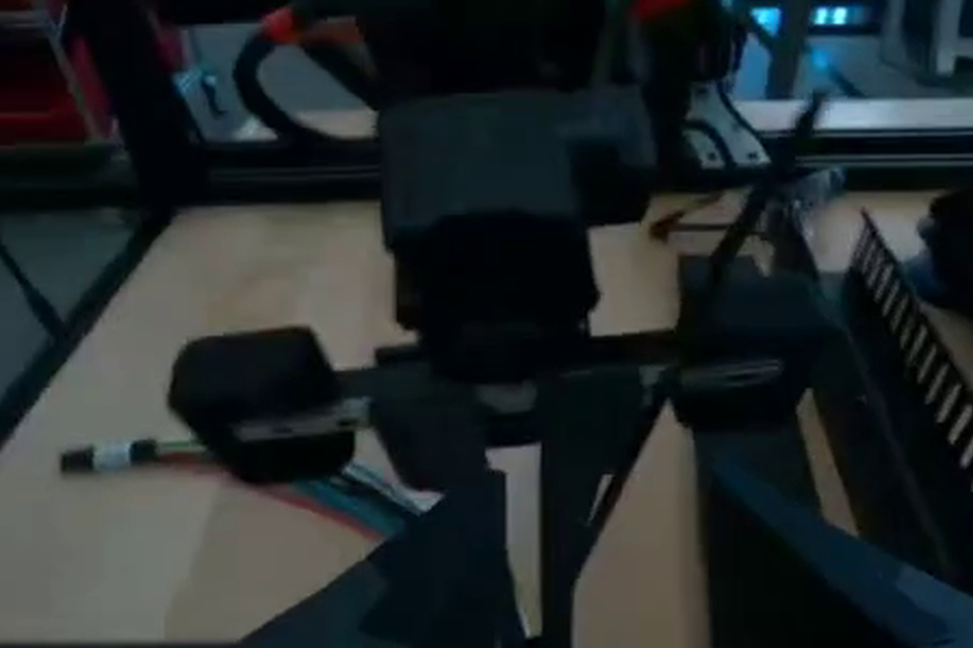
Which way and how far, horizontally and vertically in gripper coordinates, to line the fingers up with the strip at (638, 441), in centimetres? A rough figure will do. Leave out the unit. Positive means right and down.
[2, 3]

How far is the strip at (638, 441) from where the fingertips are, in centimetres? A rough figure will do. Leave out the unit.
10

